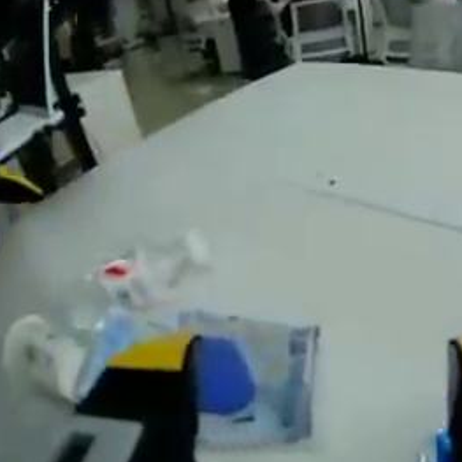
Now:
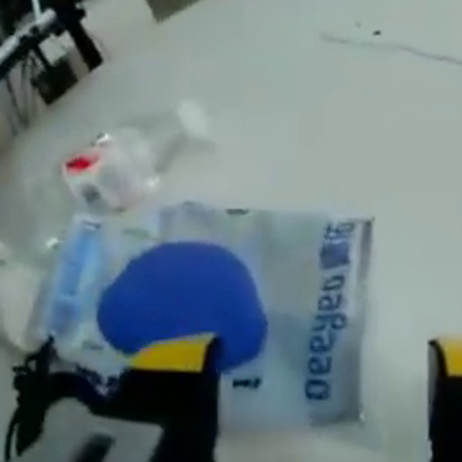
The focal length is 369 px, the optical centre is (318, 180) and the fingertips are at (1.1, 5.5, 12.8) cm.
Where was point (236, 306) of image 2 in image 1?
[234, 376]
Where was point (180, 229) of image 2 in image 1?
[193, 326]
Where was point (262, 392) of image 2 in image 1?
[253, 426]
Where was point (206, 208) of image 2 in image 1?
[211, 314]
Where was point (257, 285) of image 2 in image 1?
[248, 364]
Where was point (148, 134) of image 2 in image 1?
[164, 255]
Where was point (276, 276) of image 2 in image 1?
[261, 359]
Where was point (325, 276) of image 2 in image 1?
[293, 360]
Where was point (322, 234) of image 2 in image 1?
[290, 335]
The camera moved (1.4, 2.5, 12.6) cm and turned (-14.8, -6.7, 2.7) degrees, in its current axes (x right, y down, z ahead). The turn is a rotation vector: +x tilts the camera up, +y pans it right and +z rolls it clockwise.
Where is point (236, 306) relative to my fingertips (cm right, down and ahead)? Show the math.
Same point in image 1: (234, 376)
Lens distortion: too large to triangulate
Estimated depth ~ 17.4 cm
Right of the camera ~ -4.1 cm
Down from the camera ~ 6.3 cm
From the fingertips = (right, down, depth) - fingertips = (-4.1, 6.3, 17.4) - (1.1, 5.5, 12.8) = (-5.2, 0.8, 4.6) cm
If I closed now, would that point be between the fingertips? no
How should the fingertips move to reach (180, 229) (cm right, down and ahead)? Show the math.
Same point in image 1: (193, 326)
Lens distortion: too large to triangulate
Estimated depth ~ 22.0 cm
Right of the camera ~ -8.7 cm
Down from the camera ~ 3.1 cm
From the fingertips = (right, down, depth) - fingertips = (-8.7, 3.1, 22.0) - (1.1, 5.5, 12.8) = (-9.8, -2.4, 9.2) cm
If I closed now, would that point be between the fingertips? no
